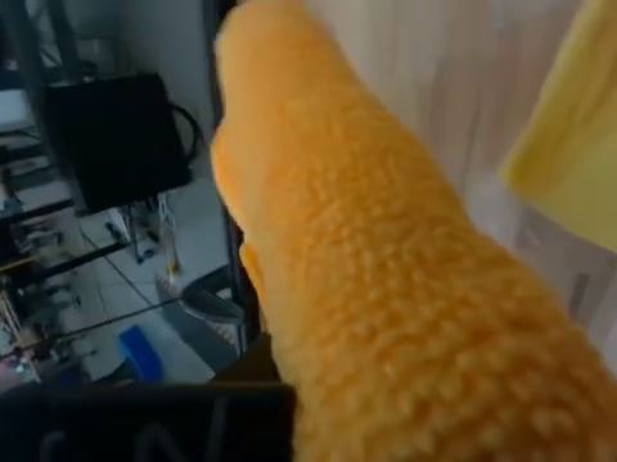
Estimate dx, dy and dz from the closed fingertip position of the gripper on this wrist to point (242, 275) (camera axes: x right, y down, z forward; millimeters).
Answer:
(-68, 20, 266)

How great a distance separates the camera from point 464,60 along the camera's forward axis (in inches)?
7.05

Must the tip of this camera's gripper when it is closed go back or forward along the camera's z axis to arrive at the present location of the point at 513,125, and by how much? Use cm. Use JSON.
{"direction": "forward", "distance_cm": 6.3}

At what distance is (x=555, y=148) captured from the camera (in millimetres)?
154

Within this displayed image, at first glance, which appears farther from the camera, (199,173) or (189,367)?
(189,367)

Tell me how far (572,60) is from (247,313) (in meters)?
0.315

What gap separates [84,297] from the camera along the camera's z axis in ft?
13.208

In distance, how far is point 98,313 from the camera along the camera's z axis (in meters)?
4.232

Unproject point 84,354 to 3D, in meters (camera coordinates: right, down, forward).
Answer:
(-2.538, 1.404, 4.615)

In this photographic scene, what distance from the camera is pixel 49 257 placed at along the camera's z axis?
10.610ft

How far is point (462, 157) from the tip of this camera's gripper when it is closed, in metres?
0.118

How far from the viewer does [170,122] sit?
2092 mm

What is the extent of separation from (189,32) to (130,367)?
3452mm

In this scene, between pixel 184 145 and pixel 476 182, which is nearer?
pixel 476 182

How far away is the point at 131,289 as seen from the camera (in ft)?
12.906

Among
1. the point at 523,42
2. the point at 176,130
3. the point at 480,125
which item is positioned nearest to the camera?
the point at 523,42

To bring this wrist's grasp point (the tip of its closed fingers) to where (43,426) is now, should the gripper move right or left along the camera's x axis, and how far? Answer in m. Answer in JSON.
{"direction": "left", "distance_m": 0.031}

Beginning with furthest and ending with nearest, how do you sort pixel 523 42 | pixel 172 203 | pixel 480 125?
pixel 172 203 → pixel 480 125 → pixel 523 42

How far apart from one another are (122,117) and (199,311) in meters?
1.841

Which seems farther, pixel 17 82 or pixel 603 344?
pixel 17 82

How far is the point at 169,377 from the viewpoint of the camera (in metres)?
4.034

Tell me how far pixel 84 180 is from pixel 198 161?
1.774 ft

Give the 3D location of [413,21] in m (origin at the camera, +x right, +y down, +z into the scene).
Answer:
(0.048, -0.096, 0.190)

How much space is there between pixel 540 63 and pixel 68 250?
150.35 inches

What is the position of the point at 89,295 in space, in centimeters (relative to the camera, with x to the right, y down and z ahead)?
(-222.8, 66.0, 416.0)

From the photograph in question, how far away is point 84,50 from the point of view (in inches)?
94.85

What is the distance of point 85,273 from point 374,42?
450.1 centimetres
